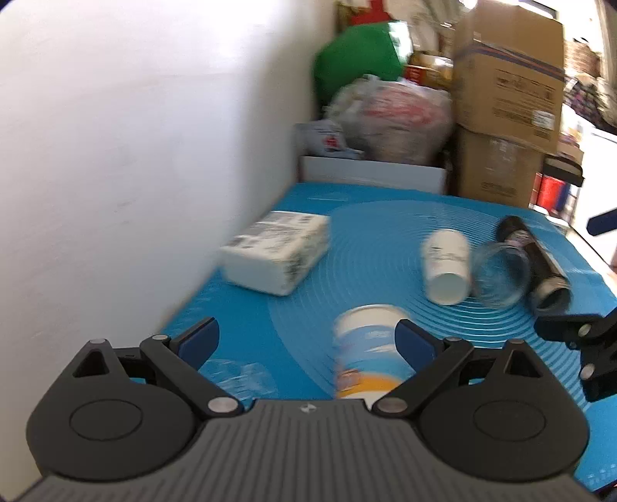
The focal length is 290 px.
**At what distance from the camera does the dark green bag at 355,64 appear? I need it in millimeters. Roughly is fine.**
670

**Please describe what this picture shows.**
A black gripper reaches over a blue tabletop holding several containers and a white box, with a pale wall on the left and bags and cardboard boxes piled behind.

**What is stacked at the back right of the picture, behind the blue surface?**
Cardboard boxes

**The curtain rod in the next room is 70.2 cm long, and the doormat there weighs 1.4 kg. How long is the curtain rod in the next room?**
70.2 cm

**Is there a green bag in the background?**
Yes, there is a green bag in the background.

